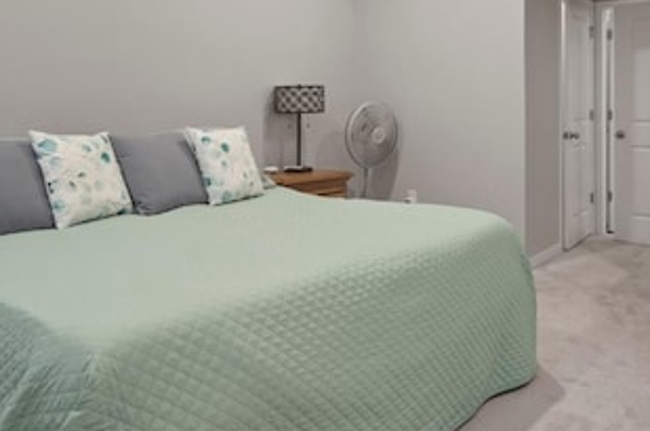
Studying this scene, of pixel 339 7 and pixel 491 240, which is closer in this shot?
pixel 491 240

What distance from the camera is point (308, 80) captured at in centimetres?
442

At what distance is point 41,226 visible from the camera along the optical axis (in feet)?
7.88

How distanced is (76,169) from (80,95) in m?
0.81

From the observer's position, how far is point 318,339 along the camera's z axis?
1.64m

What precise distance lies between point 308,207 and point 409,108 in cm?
202

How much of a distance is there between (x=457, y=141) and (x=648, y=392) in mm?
2273

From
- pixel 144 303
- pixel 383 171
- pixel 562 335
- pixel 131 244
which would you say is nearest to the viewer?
pixel 144 303

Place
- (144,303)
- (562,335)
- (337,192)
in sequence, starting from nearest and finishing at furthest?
(144,303), (562,335), (337,192)

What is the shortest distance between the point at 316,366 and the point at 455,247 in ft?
2.61

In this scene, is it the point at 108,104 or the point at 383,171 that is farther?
the point at 383,171

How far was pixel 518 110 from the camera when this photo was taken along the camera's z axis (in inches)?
159

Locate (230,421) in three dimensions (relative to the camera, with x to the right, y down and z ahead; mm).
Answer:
(-194, 420, 1400)

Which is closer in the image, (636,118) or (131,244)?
(131,244)

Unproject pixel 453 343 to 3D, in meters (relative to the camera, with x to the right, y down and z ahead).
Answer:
(0.43, 0.41, 2.13)

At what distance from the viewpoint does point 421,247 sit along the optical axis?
2.09m

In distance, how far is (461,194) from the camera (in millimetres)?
4410

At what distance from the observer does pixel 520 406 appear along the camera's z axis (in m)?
2.36

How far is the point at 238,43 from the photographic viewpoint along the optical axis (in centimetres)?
391

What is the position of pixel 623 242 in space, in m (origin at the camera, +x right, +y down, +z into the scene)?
(2.41, 0.20, 5.05)

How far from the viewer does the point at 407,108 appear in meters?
4.60

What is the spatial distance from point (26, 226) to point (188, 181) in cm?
74

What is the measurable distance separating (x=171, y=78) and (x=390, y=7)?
1.86 metres
